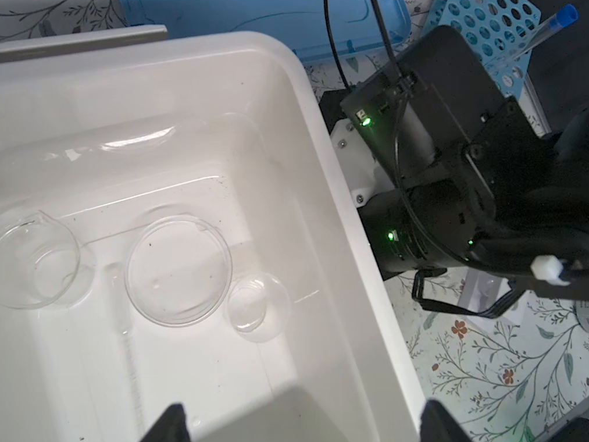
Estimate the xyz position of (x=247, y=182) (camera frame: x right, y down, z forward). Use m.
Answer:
(-0.042, -0.033, 0.356)

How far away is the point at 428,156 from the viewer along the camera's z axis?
20.5 centimetres

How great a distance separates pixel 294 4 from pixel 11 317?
1.320 ft

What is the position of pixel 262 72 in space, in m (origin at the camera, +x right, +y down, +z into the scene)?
(-0.020, -0.089, 0.246)

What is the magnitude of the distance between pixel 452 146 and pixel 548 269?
6.9 cm

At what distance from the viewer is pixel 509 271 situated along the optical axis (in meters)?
0.182

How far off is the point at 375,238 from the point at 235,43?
0.151m

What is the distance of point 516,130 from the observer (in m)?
0.197

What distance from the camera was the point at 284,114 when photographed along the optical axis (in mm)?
255

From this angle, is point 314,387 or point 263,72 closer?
point 263,72

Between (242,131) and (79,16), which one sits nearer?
(242,131)

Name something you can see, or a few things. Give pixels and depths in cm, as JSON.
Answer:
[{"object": "tub", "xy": [339, 190], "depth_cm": 23.2}]

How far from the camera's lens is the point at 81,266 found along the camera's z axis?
1.109 ft

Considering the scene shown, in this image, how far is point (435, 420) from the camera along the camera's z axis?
0.087 m

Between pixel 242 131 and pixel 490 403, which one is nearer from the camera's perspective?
pixel 242 131

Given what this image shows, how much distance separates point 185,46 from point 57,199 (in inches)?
7.89

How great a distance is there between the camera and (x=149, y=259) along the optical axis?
355mm

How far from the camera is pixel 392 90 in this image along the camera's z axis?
7.54 inches
